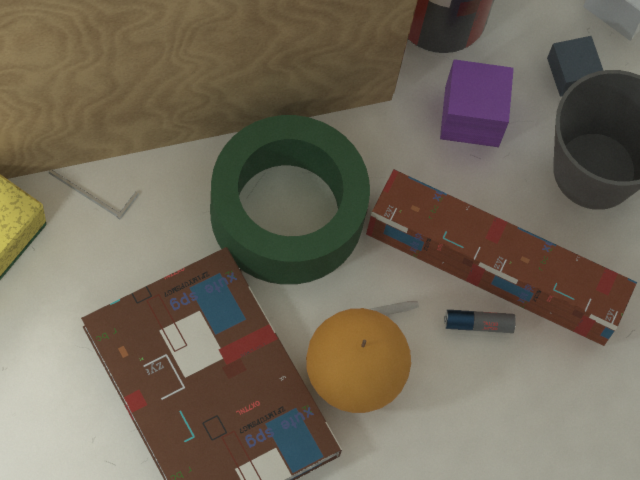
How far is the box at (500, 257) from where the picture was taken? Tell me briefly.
About 1.29 m from the camera.
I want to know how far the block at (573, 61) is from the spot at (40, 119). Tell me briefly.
Best guess: 0.41 m.
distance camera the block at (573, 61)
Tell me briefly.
1.37 m, roughly.
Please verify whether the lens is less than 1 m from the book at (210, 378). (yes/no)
no
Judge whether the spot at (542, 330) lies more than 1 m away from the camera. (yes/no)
yes
